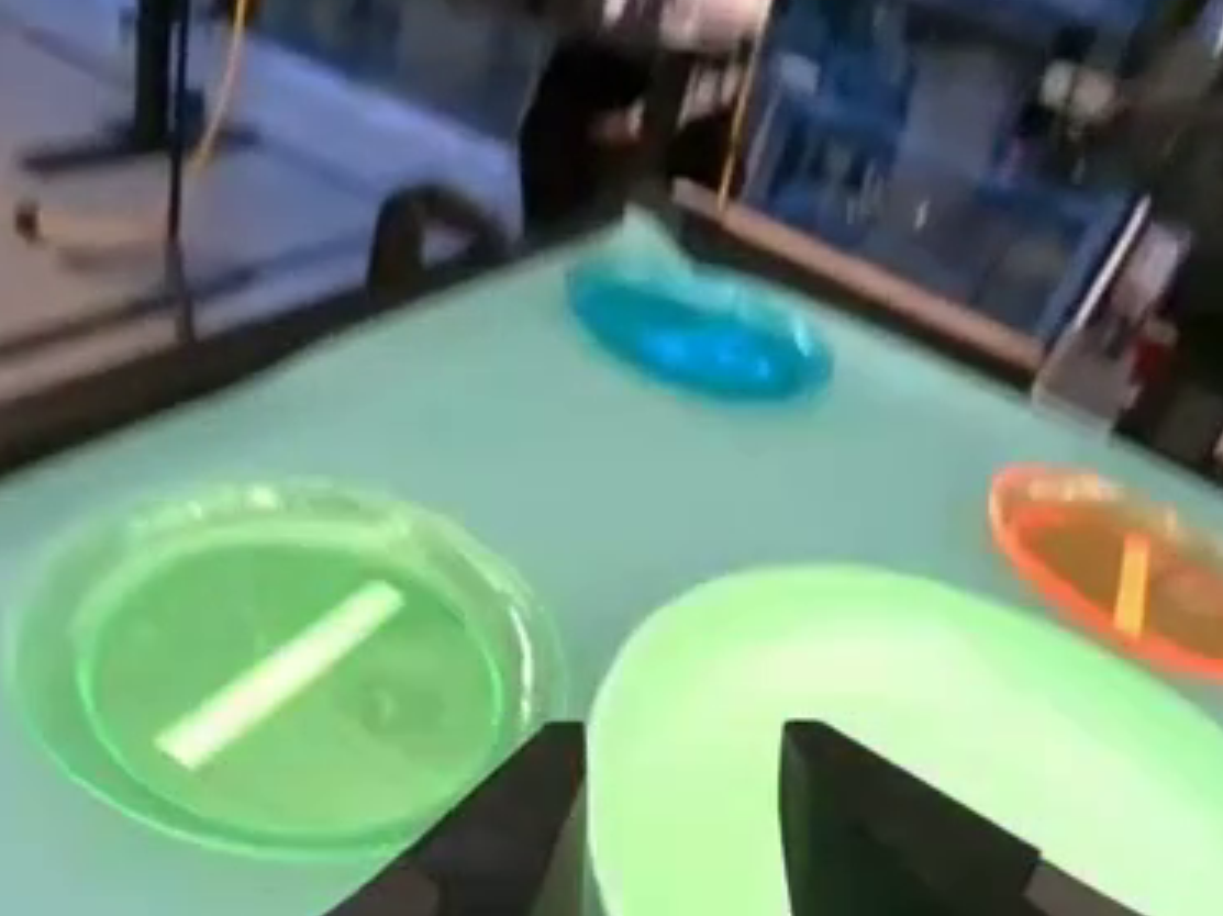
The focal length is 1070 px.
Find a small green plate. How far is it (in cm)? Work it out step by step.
Position in the image: (288, 670)
Endpoints: (11, 667), (558, 667)
Apparent size = 558 − 11 = 547 px
Physical size ≈ 16.3 cm
Distance from the camera = focal length × physical size / apparent size = 1070 × 16.3 / 547 = 31.9 cm
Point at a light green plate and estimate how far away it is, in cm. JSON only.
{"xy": [977, 693], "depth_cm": 37.5}
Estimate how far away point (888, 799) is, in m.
0.086
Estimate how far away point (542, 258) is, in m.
0.640
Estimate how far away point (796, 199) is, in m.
3.283
